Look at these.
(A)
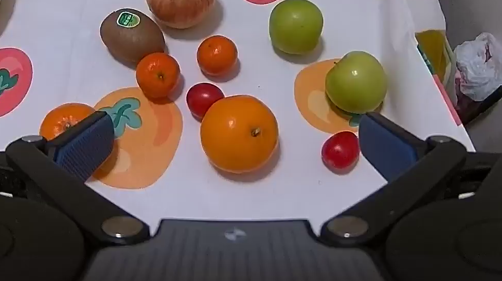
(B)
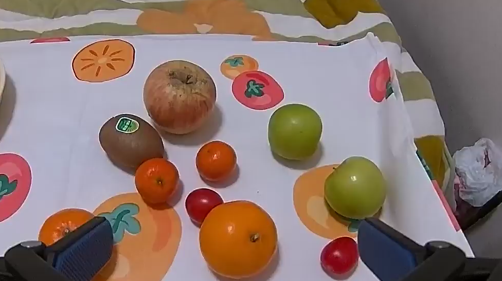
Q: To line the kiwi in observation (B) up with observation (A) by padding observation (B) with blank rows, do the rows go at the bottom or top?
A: bottom
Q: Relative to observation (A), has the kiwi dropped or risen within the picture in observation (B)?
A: dropped
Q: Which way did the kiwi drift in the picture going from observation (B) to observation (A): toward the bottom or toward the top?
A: toward the top
